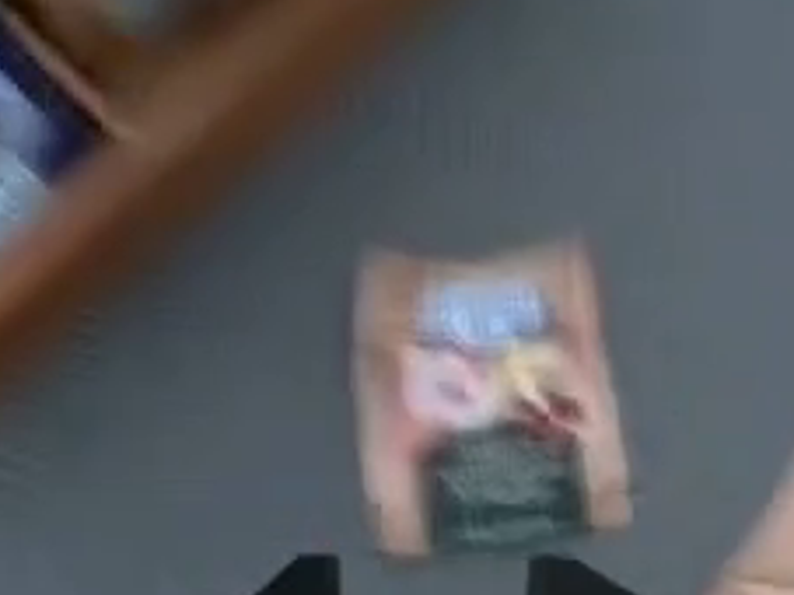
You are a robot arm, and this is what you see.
Width of the beige-orange tea packet at pixel (491,446) please.
[a] 0.7 in
[b] 2.6 in
[c] 1.4 in
=> b
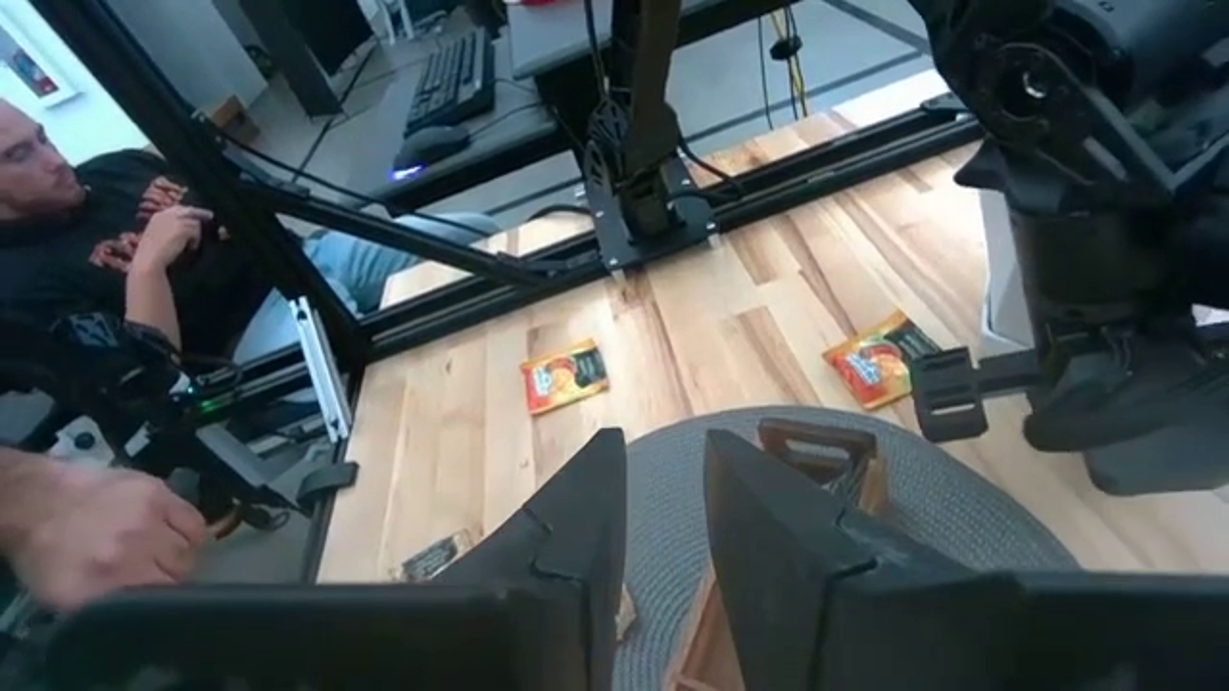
Width of the orange packet at pixel (565,375) please.
[a] 6.4 in
[b] 1.4 in
[c] 13.9 in
[d] 3.0 in
=> d
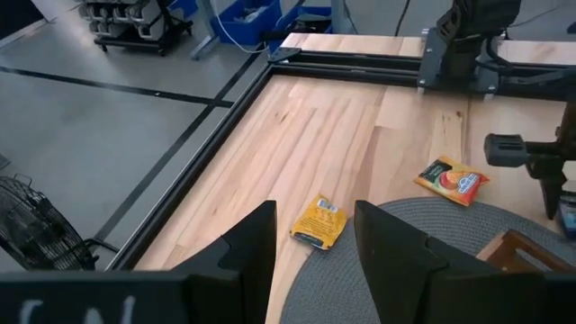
Width of the packet at pixel (448,176) please.
[a] 2.7 in
[b] 1.4 in
[c] 10.0 in
[d] 5.2 in
=> a
